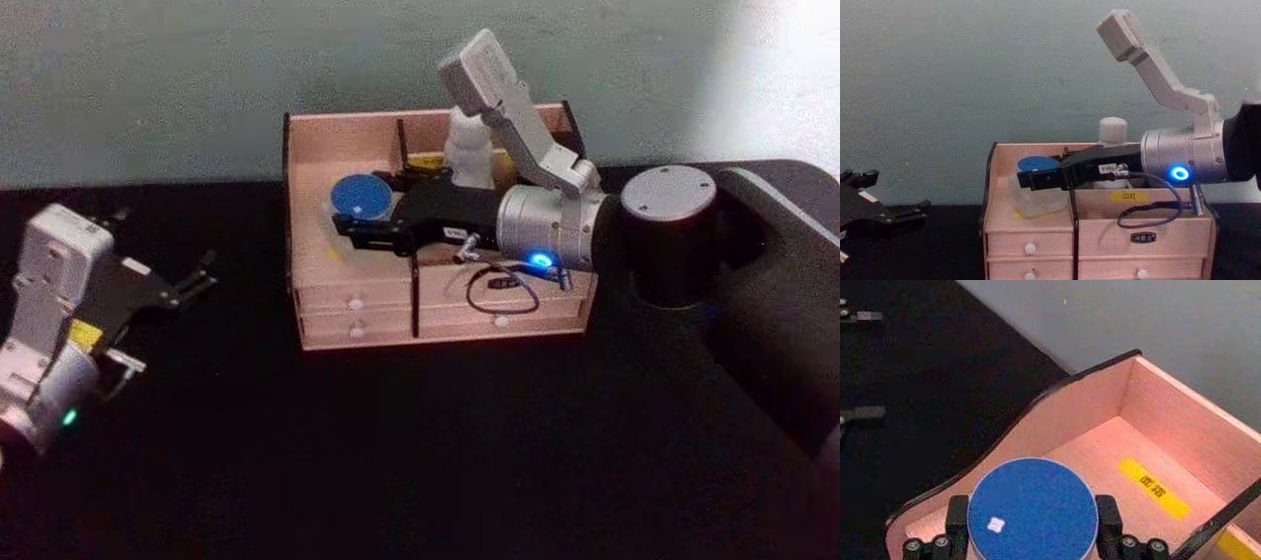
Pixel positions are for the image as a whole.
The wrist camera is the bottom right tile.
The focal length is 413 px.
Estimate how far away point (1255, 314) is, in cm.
28.6
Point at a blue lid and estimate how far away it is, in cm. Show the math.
Position in the image: (1033, 517)
Opposite edges: (967, 519), (1097, 519)
Size in the image = 1097 − 967 = 130 px
Actual size ≈ 4.7 cm
Depth = focal length × actual size / size in the image = 413 × 4.7 / 130 = 14.9 cm
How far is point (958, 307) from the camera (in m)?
0.596
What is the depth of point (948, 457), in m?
0.378
